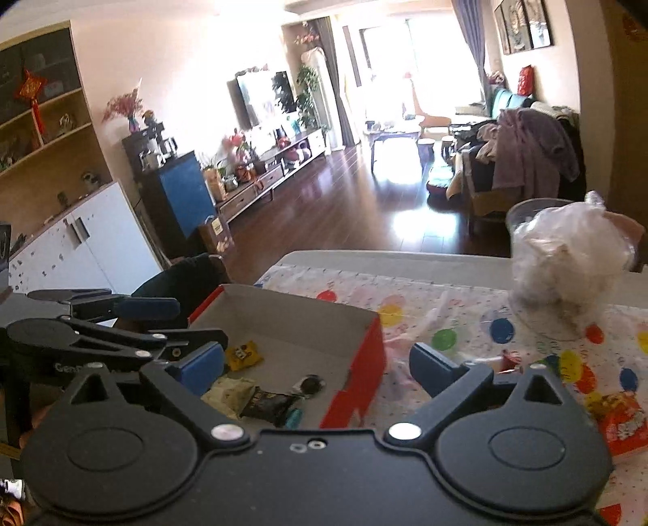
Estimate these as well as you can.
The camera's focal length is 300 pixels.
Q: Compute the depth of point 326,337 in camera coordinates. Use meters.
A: 0.43 metres.
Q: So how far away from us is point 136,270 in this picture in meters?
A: 1.84 metres.
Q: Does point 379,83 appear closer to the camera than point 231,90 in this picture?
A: Nope.
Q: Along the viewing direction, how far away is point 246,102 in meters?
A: 3.00 metres.
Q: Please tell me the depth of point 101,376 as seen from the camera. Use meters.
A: 0.07 metres.
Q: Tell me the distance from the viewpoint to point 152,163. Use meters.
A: 1.92 metres.
